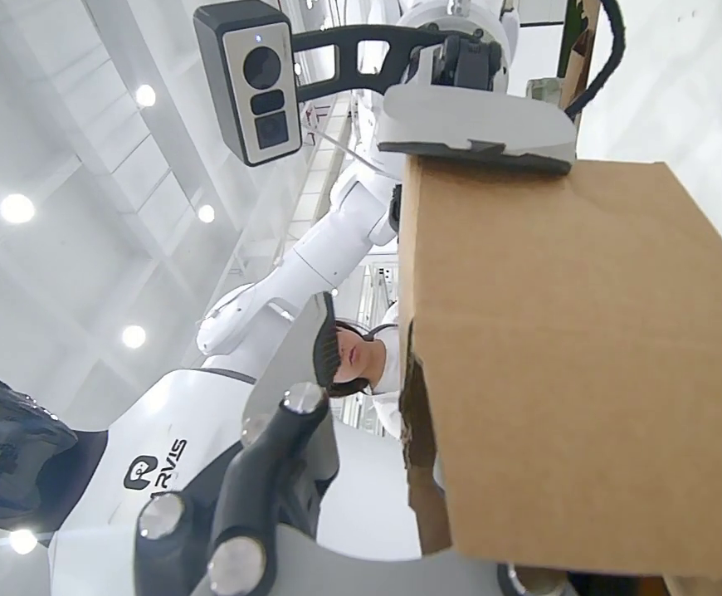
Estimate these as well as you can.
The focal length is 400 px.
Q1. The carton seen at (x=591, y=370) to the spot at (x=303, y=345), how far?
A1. 69 mm

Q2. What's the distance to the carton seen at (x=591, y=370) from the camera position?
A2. 67 mm

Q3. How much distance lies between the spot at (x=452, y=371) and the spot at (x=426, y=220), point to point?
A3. 40 mm

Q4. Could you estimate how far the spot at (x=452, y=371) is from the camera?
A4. 69 mm

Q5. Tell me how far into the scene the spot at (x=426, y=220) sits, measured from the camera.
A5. 94 mm

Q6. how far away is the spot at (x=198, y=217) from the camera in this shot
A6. 5114 mm

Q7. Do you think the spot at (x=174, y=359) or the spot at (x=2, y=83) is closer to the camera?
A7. the spot at (x=2, y=83)

